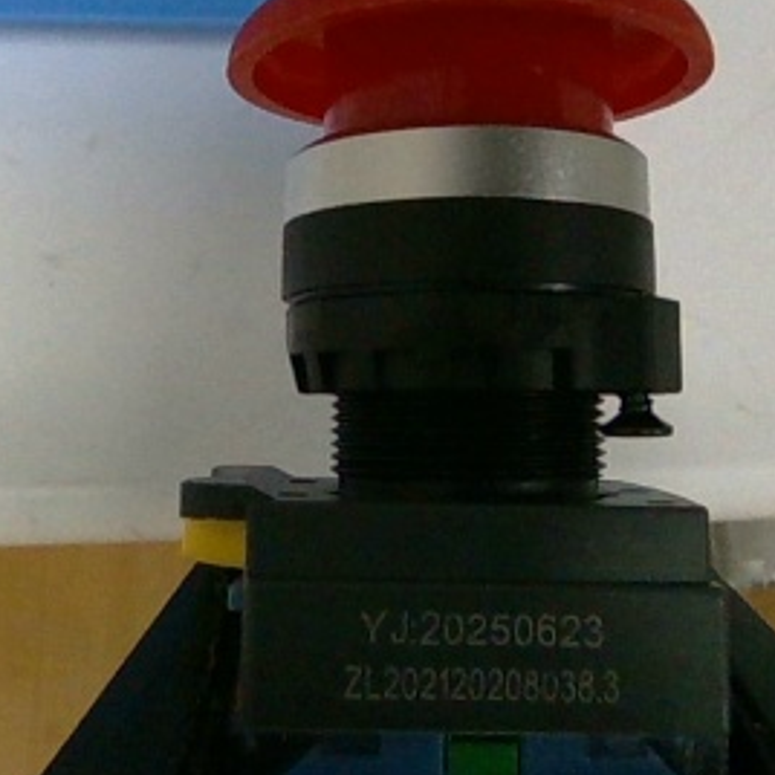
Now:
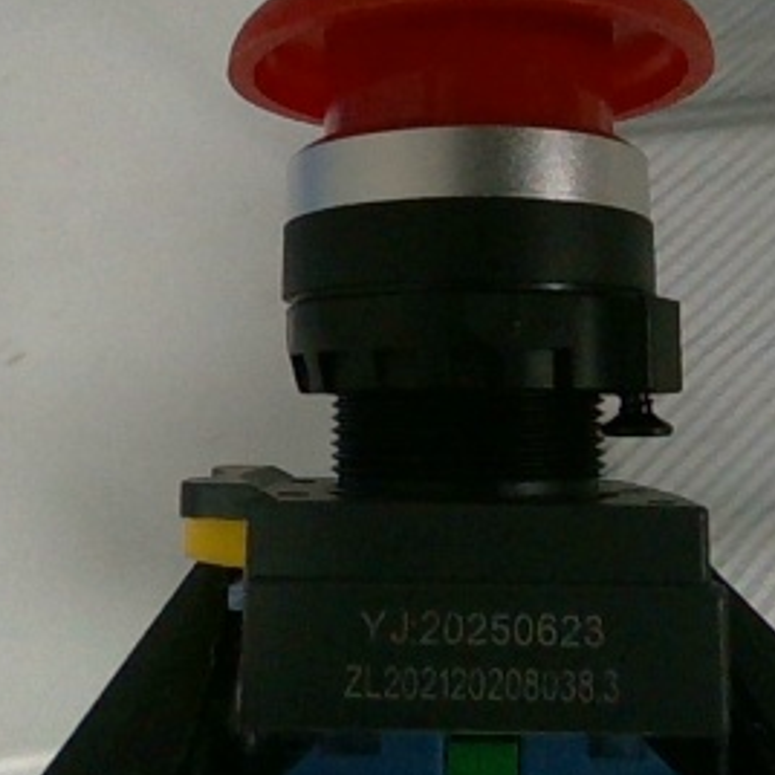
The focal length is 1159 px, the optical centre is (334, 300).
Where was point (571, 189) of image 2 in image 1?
moved
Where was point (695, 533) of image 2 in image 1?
on the gripper
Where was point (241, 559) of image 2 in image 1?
on the gripper
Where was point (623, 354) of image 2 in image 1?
on the gripper
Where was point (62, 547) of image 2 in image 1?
hidden
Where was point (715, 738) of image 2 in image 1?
on the gripper
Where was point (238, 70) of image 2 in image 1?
on the gripper
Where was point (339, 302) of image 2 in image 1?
on the gripper
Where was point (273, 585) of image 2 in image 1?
on the gripper
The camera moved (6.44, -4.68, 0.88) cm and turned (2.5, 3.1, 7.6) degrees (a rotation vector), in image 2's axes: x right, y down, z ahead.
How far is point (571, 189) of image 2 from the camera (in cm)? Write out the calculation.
Same point in image 1: it moved, so can't triangulate
Depth by eye ≈ 7.9 cm
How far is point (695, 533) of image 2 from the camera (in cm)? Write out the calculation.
Same point in image 1: it moves with the camera, so can't triangulate
Depth by eye ≈ 7.4 cm
